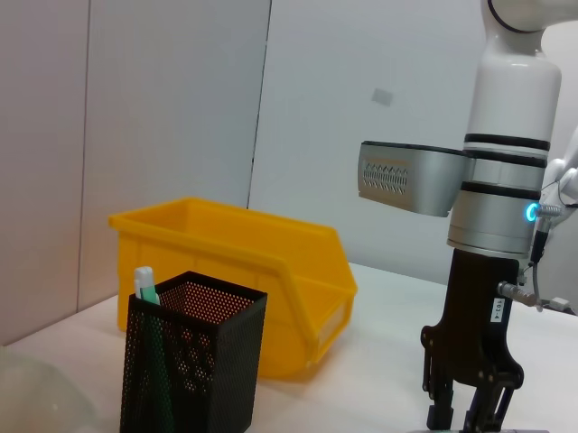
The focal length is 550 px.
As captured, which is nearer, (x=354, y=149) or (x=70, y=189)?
(x=70, y=189)

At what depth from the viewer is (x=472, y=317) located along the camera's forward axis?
0.381m

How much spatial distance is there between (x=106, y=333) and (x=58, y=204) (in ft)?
0.443

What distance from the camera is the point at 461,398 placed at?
0.512 metres

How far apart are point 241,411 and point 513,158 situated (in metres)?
0.261

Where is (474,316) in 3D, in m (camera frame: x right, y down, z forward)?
(0.132, 0.067, 0.381)

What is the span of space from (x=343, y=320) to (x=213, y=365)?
0.781 ft

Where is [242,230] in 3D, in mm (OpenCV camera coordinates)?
(-45, 13, 609)

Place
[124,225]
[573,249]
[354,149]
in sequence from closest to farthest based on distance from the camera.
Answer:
1. [124,225]
2. [354,149]
3. [573,249]

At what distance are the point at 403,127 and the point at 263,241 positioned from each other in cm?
36.0

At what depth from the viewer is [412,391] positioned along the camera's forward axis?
513 mm

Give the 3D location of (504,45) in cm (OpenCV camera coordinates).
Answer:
(15.0, -11.7, 37.5)

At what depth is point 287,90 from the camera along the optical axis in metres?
0.895

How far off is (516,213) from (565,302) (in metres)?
2.185

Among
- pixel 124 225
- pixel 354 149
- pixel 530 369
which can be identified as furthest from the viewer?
pixel 354 149

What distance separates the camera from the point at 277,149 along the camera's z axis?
3.023ft

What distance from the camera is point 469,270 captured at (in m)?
0.382

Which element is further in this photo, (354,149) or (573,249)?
(573,249)

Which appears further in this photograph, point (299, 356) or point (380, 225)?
point (380, 225)

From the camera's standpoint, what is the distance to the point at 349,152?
34.73 inches

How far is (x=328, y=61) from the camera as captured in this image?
864 mm

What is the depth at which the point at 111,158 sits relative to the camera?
1.930 ft

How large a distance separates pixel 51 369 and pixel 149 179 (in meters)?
0.327
